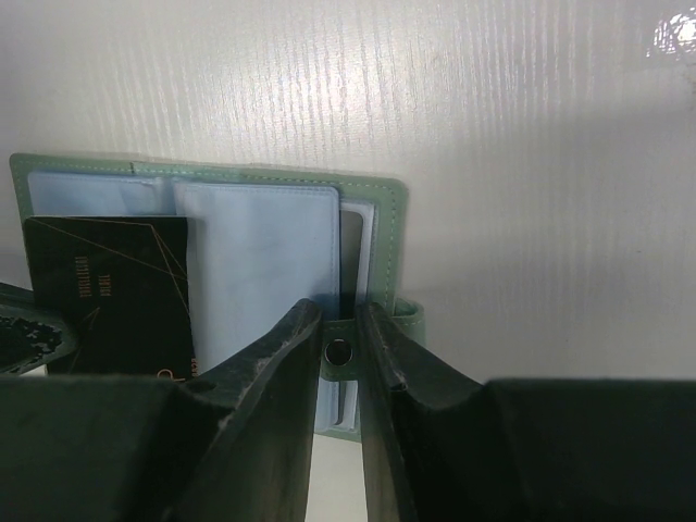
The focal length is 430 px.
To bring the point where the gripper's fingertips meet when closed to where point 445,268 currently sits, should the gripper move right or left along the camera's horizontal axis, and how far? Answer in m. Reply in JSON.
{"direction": "right", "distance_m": 0.037}

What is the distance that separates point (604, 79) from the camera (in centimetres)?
12.7

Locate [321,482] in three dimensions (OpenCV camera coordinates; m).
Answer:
(-0.012, 0.099, 0.187)

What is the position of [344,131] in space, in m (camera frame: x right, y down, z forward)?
(-0.001, -0.043, 0.145)

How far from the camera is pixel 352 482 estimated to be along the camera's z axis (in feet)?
0.60

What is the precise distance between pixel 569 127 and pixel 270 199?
0.329 feet

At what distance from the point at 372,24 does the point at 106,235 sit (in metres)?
0.11

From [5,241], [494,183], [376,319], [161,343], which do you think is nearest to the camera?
[376,319]

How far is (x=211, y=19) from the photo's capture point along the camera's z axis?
0.14 meters

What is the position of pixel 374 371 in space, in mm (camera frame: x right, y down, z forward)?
(5, 22, 84)

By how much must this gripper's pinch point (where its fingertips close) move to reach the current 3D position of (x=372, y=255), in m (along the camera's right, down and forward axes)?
(0.011, -0.020, 0.003)

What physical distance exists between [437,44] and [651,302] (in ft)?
0.36

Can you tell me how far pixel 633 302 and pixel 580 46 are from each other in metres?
0.09

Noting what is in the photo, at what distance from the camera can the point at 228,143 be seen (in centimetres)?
15.4

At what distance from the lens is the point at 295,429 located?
0.273 ft

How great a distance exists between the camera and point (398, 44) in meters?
0.14

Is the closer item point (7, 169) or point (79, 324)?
point (79, 324)

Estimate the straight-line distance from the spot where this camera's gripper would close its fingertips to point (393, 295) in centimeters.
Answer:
2.1

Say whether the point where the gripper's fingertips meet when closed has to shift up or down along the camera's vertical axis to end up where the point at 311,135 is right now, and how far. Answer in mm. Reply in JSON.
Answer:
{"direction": "up", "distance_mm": 61}

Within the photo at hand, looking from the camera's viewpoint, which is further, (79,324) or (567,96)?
(79,324)

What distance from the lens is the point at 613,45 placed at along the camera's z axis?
12.5 centimetres

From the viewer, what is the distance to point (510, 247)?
14.5cm

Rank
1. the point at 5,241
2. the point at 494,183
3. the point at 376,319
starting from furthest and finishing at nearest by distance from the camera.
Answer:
1. the point at 5,241
2. the point at 494,183
3. the point at 376,319

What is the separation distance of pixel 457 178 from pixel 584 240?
47 mm

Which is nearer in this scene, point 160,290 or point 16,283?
point 160,290

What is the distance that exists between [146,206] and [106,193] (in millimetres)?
19

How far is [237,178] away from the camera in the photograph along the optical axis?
0.15 m
